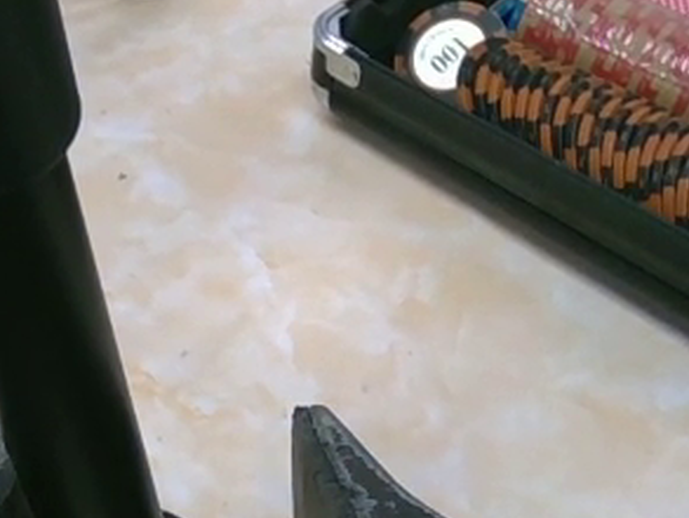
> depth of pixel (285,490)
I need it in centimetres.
26.4 cm
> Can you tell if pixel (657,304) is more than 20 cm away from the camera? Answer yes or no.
yes
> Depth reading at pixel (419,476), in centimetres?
27.2 cm
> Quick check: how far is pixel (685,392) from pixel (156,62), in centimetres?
22.1 cm
